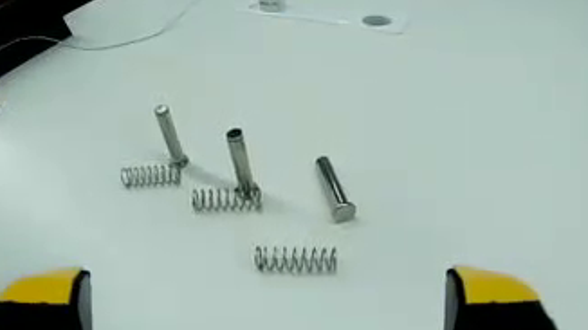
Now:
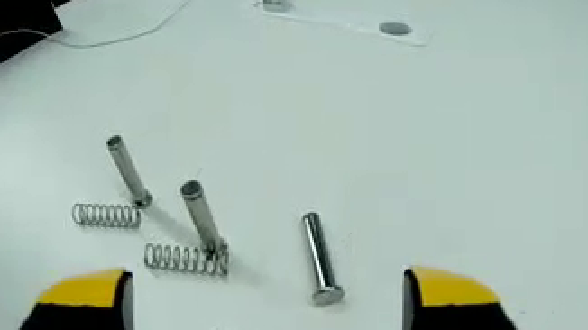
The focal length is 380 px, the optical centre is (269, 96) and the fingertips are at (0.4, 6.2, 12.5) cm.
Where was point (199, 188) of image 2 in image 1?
[240, 134]
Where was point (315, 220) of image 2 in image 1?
[326, 162]
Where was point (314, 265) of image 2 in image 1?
[330, 192]
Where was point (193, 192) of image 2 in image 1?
[236, 136]
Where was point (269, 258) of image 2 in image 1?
[293, 193]
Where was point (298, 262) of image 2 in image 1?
[316, 193]
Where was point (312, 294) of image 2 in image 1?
[332, 212]
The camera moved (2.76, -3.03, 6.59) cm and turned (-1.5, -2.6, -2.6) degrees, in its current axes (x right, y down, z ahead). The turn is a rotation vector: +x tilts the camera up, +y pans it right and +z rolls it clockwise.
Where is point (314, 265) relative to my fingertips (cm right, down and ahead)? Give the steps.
Same point in image 1: (330, 192)
Lens distortion: too large to triangulate
Depth by eye ~ 19.3 cm
Right of the camera ~ 2.5 cm
Down from the camera ~ 9.3 cm
From the fingertips = (right, down, depth) - fingertips = (2.5, 9.3, 19.3) - (0.4, 6.2, 12.5) = (2.1, 3.1, 6.8) cm
Between the fingers? no
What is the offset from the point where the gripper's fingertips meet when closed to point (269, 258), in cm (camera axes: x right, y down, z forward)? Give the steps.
Same point in image 1: (293, 193)
Lens distortion: too large to triangulate
Depth by eye ~ 21.1 cm
Right of the camera ~ 0.0 cm
Down from the camera ~ 9.7 cm
From the fingertips = (right, down, depth) - fingertips = (0.0, 9.7, 21.1) - (0.4, 6.2, 12.5) = (-0.4, 3.5, 8.6) cm
Between the fingers? no
